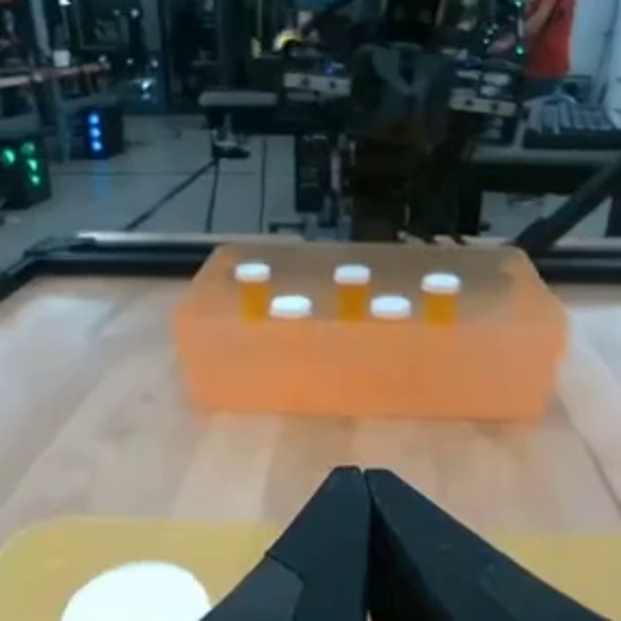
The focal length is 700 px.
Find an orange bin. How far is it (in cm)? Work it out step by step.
Position in the image: (323, 364)
Edges: (174, 324), (565, 336)
Apparent size = √((565 − 174)² + (336 − 324)²) = 391 px
True size ≈ 24.1 cm
Depth = focal length × true size ÷ apparent size = 700 × 24.1 ÷ 391 = 43.1 cm
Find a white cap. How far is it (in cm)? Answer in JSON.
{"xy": [390, 308], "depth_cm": 46.1}
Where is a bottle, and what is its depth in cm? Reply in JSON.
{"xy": [351, 275], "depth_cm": 52.6}
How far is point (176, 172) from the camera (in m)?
4.881
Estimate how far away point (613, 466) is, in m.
0.403
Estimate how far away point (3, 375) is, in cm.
52.4
